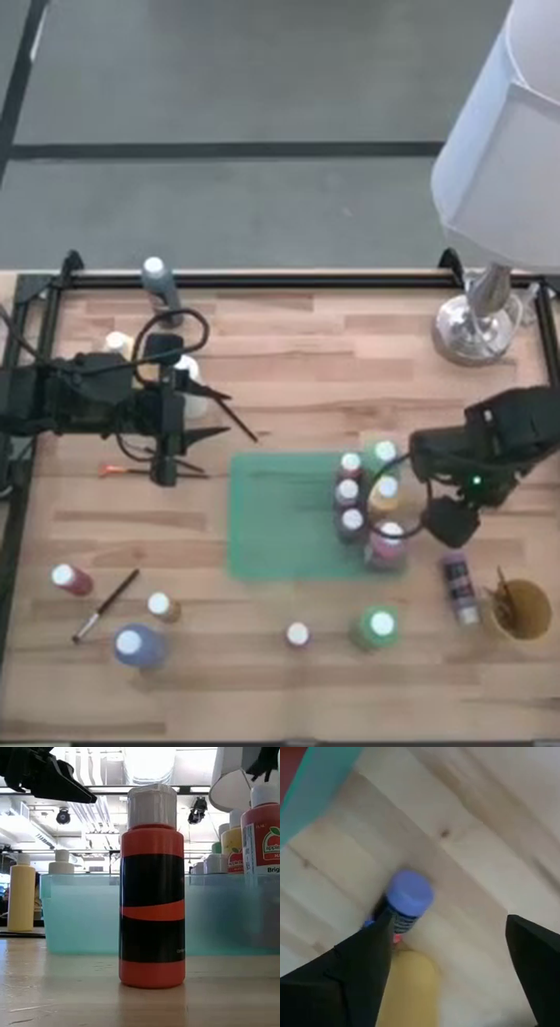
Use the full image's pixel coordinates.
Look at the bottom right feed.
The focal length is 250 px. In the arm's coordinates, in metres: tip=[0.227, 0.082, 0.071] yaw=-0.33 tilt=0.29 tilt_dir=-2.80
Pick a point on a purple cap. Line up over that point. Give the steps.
Purple cap: pixel (410, 895)
Going straight down, the gripper lands at: (473, 854)
Error right in the picture ≈ -0.040 m
Error up in the picture ≈ -0.025 m
Picture right, in the arm's axes = (cos(yaw), sin(yaw)) = (cos(-0.33), sin(-0.33)) = (0.946, -0.324)
Picture up, in the arm's axes = (-sin(yaw), cos(yaw)) = (0.324, 0.946)
Move = error right × picture right + error up × picture up = -0.040 × (0.946, -0.324) + (-0.025) × (0.324, 0.946) = (-0.046, -0.011) m
New position = tip + move = (0.227, 0.082) + (-0.046, -0.011) = (0.181, 0.071) m
Length of the move = √((-0.046)² + (-0.011)²) = 0.047 m
Lined up before the move (within 0.02 m)? 0.047 ≥ 0.02, so no
